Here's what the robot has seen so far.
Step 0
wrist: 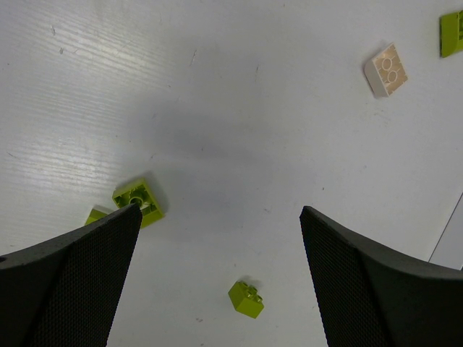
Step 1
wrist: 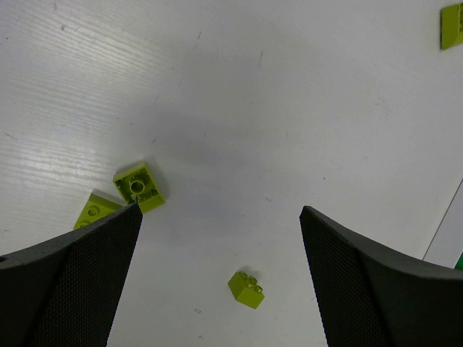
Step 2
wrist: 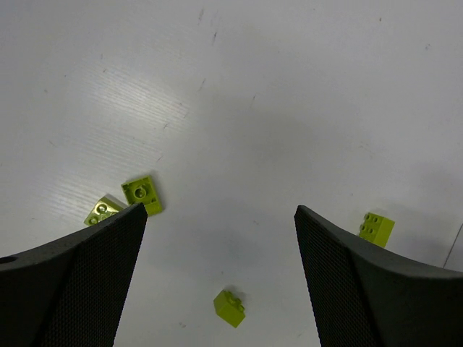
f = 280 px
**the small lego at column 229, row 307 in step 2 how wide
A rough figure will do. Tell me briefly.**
Just about 43 mm.

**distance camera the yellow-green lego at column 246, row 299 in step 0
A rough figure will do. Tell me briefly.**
321 mm.

